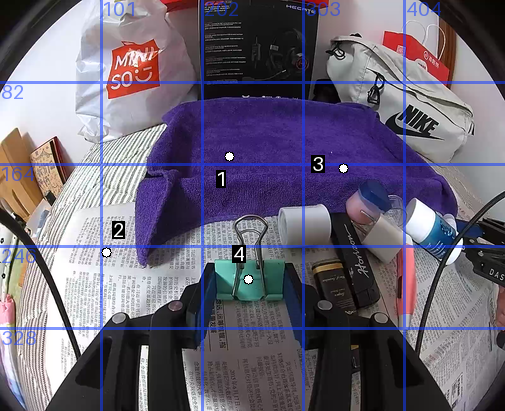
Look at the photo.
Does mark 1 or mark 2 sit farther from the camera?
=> Mark 1, it's more distant.
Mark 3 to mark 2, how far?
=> Straight line: 25 centimetres.
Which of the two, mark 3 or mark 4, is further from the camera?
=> Mark 3, I'd say.
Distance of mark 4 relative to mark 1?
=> 14 centimetres
